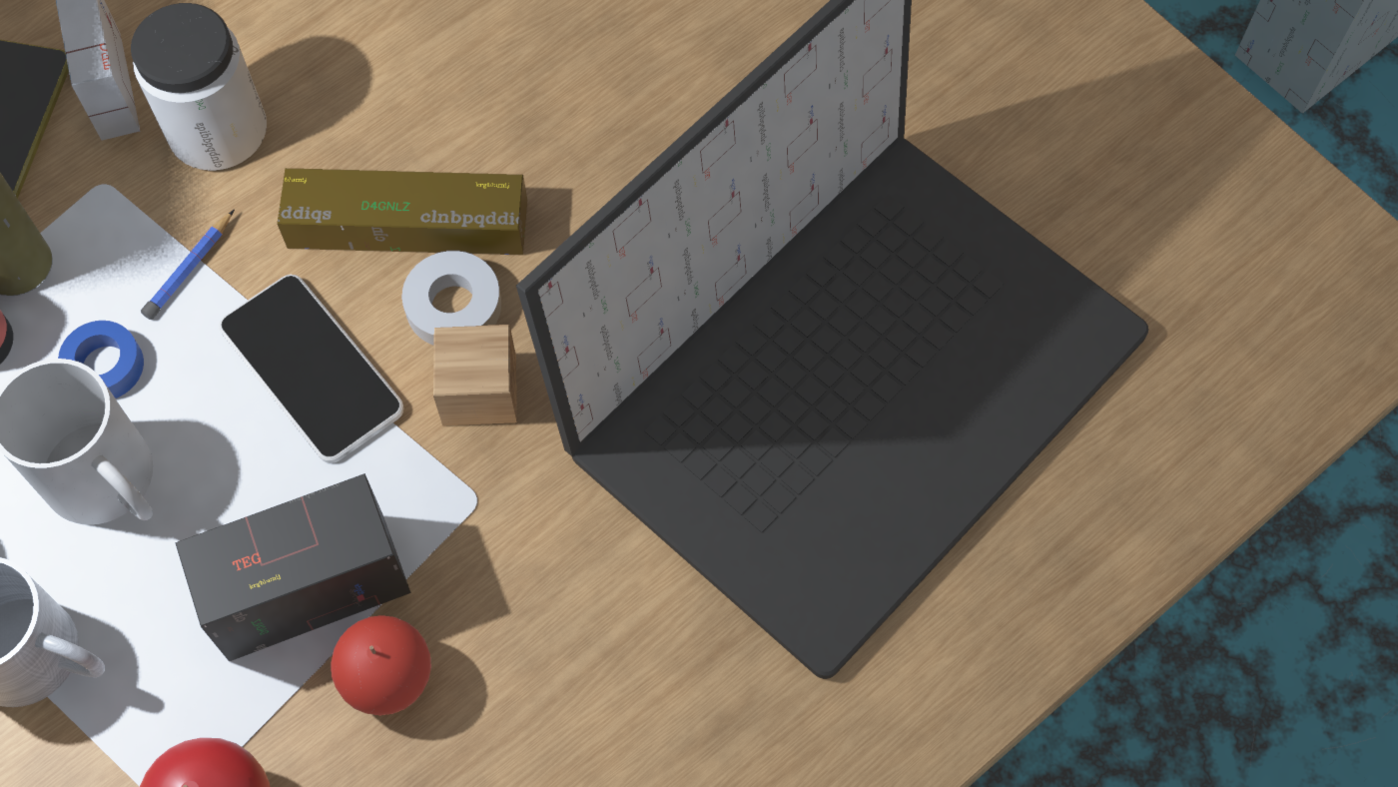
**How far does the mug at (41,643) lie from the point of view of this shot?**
1.15 meters

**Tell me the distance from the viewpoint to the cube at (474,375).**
1.25 meters

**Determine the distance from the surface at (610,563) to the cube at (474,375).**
0.16 meters

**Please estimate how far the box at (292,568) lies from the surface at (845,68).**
0.49 meters

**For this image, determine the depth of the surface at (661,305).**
1.23 meters

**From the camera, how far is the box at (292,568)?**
1.16 meters

